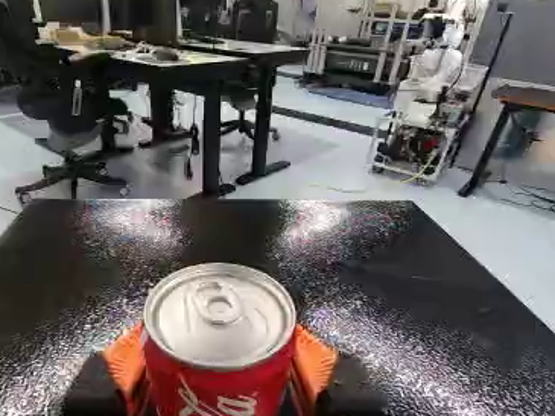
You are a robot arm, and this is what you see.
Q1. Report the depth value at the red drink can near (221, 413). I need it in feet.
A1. I'd estimate 0.4 feet.

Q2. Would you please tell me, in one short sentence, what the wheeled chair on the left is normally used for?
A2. It is normally used for sitting at a desk.

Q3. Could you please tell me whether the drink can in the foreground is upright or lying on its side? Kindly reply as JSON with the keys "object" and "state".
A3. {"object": "drink can", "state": "upright"}

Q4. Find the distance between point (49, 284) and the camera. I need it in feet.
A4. That's 0.9 feet.

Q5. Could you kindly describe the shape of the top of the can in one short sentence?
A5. The top of the can is round.

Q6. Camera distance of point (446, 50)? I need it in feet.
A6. 8.1 feet, roughly.

